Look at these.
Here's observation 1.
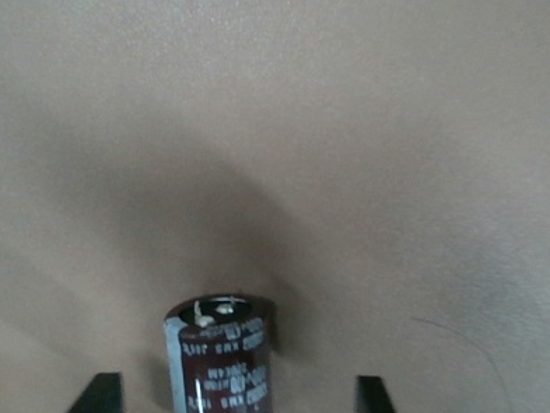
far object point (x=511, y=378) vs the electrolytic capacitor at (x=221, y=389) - Point (x=511, y=378).
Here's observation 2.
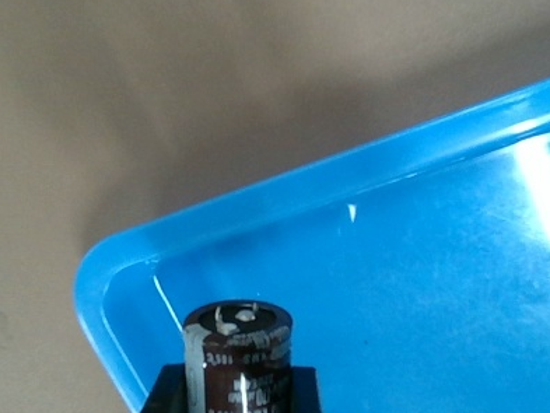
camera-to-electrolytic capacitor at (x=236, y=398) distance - 13.7 cm.
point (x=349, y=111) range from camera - 20.2 cm.
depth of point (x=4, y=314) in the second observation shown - 27.1 cm.
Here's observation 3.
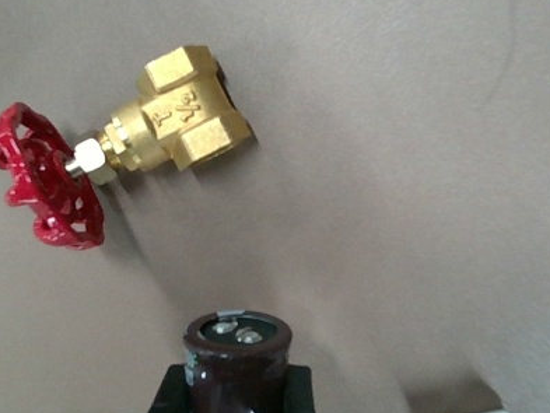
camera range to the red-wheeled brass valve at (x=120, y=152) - 17.0 cm.
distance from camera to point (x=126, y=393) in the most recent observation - 21.6 cm.
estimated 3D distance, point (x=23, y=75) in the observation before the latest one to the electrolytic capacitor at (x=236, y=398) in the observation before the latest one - 16.3 cm.
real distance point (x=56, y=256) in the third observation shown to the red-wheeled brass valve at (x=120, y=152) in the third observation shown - 6.7 cm.
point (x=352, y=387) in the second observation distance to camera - 24.1 cm.
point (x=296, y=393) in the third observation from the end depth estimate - 18.0 cm.
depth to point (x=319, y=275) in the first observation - 17.2 cm.
